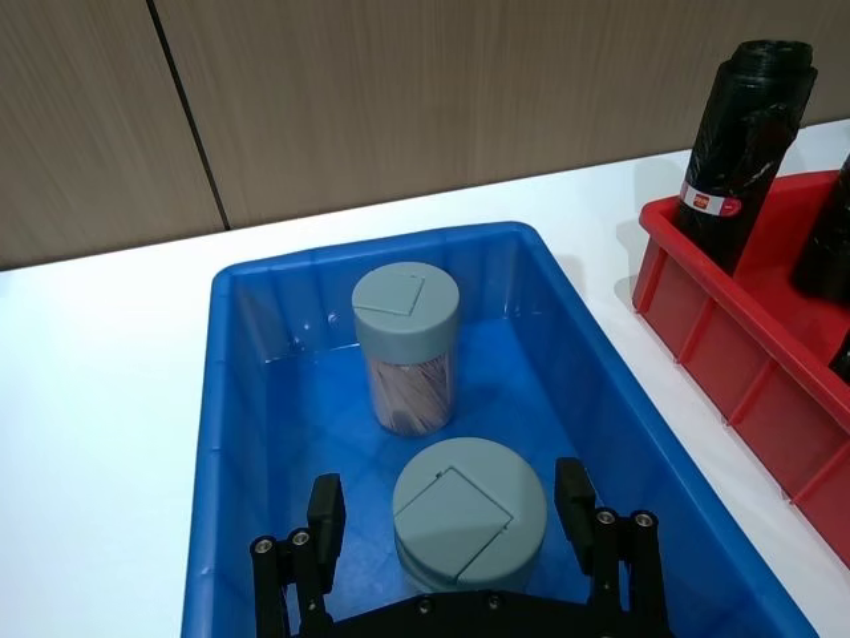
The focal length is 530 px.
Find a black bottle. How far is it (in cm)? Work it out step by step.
Location: (763, 87)
Edge pixels: (697, 134), (780, 162)
Size in the image = sqrt((780 - 697)^2 + (162 - 134)^2) = 88 px
Actual size ≈ 4.1 cm
Depth = focal length * actual size / size in the image = 530 * 4.1 / 88 = 24.7 cm
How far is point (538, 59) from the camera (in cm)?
42.3
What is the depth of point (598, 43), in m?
0.429
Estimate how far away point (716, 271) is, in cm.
26.6
